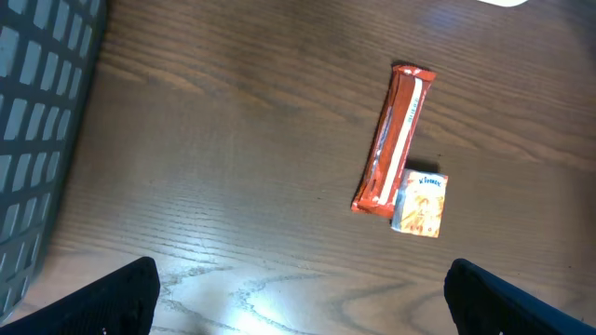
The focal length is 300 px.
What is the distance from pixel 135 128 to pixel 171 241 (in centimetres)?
12.4

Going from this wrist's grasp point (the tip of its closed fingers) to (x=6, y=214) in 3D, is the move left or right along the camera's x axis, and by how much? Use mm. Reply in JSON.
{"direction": "left", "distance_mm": 209}

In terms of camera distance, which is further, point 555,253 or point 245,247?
point 555,253

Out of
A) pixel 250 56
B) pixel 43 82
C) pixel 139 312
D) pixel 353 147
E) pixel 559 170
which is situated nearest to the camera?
pixel 139 312

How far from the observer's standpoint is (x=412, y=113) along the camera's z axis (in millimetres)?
345

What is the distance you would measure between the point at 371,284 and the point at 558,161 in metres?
0.317

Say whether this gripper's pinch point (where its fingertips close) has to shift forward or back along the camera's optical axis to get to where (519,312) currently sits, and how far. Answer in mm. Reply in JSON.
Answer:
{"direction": "back", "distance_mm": 30}

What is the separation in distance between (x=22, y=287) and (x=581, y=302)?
0.692 metres

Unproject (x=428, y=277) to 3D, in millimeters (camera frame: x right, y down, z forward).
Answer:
(167, 141, 387)

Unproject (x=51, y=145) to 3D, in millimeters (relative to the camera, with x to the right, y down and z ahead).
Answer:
(-211, -19, 254)

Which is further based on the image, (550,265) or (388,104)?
(550,265)

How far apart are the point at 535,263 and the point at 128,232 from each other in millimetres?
525

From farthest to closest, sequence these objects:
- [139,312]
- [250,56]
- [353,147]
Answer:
[353,147] > [250,56] > [139,312]

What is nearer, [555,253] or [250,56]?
[250,56]

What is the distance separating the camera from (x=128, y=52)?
0.304m

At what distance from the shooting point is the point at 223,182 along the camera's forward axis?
0.330 m

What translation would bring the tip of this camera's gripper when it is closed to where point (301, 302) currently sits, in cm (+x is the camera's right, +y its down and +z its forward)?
(0.3, 12.5, 26.0)

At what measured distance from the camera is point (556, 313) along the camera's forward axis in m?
0.062

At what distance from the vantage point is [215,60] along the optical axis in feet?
1.054

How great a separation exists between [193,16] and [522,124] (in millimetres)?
434

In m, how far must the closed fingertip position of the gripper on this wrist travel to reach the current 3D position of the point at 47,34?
0.242

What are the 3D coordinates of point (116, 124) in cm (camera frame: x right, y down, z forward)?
(-18.6, -4.5, 30.6)

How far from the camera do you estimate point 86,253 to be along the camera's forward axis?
12.07 inches

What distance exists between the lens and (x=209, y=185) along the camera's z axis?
12.89 inches

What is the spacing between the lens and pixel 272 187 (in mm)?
341

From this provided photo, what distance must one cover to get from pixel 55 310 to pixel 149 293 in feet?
0.108

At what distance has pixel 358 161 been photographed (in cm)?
36.0
